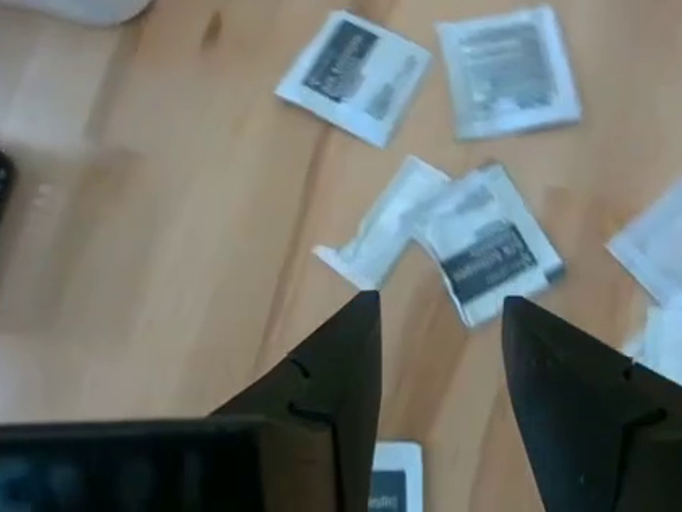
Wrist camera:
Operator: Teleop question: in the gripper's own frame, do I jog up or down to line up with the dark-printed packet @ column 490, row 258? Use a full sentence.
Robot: For pointing at the dark-printed packet @ column 490, row 258, the required vertical shift in the end effector's frame is down.
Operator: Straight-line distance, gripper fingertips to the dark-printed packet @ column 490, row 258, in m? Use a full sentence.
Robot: The gap between the jaw tips and the dark-printed packet @ column 490, row 258 is about 0.112 metres.
